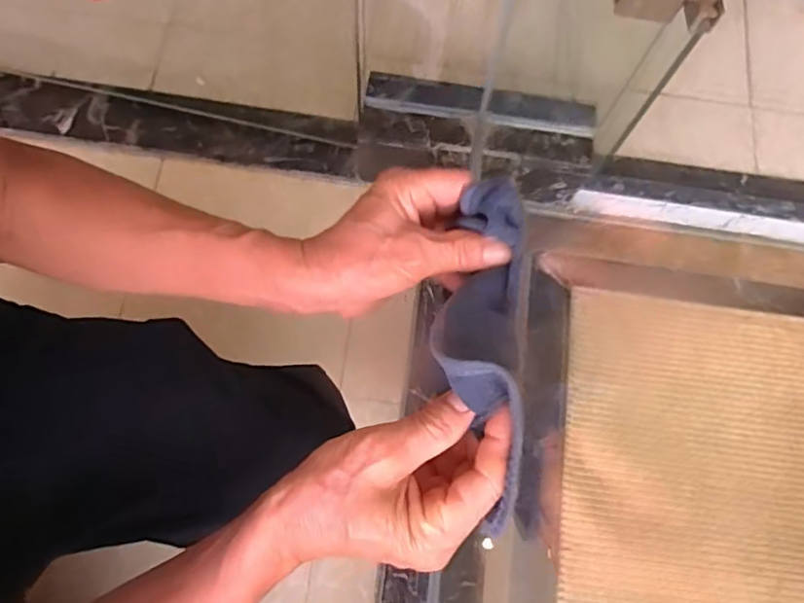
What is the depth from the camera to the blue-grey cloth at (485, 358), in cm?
29.3
